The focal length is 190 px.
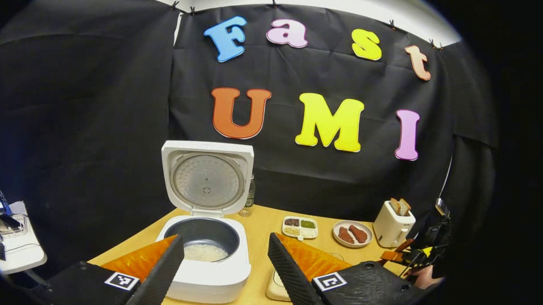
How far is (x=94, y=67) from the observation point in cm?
42.3

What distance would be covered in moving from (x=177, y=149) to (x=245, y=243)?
0.30m

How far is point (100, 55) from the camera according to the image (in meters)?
0.43

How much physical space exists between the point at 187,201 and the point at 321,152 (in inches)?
26.29

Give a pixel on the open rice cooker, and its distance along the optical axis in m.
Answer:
(205,258), 0.389 m

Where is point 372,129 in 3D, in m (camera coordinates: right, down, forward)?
(0.529, -0.132, 0.843)

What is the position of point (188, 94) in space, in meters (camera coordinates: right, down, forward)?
(-0.448, -0.374, 0.901)

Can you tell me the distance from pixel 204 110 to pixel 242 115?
0.716 ft

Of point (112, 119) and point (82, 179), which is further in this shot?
point (112, 119)

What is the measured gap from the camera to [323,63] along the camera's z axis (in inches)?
31.97

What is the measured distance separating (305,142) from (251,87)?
16.37 inches

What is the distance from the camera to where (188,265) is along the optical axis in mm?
248

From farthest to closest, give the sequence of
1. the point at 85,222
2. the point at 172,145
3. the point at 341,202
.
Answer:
the point at 341,202 → the point at 85,222 → the point at 172,145

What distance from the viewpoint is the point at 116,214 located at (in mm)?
622

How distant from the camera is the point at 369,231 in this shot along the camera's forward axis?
650 millimetres

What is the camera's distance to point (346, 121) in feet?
2.80

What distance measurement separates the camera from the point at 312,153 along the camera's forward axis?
0.90m

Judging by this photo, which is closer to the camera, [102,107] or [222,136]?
[102,107]
